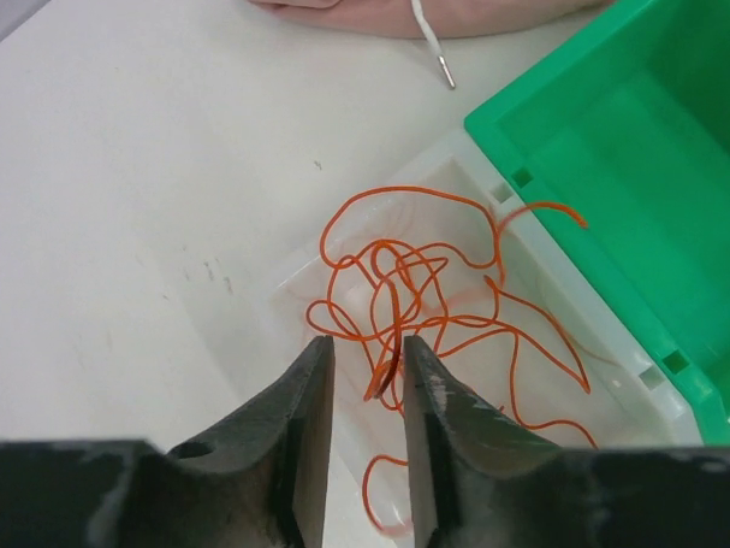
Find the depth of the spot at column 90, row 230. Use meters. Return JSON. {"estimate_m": 0.344}
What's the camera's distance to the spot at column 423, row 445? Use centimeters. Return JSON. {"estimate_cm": 9.3}
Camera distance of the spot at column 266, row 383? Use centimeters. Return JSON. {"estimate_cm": 30.3}
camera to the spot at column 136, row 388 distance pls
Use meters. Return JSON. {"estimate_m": 0.322}
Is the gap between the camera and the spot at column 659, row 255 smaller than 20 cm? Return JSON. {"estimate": false}
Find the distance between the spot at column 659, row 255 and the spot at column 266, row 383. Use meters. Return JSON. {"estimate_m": 0.223}
